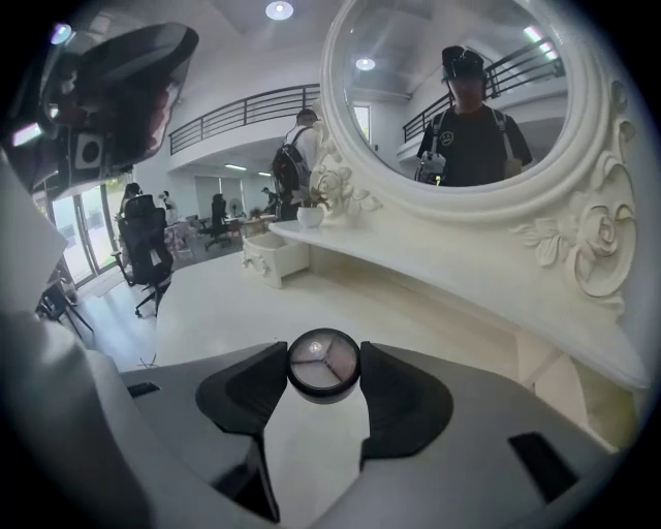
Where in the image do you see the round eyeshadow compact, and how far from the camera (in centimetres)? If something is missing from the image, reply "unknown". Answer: x=323, y=362, 8 centimeters
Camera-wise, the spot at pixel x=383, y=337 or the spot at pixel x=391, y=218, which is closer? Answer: The spot at pixel x=383, y=337
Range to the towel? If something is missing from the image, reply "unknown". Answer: unknown
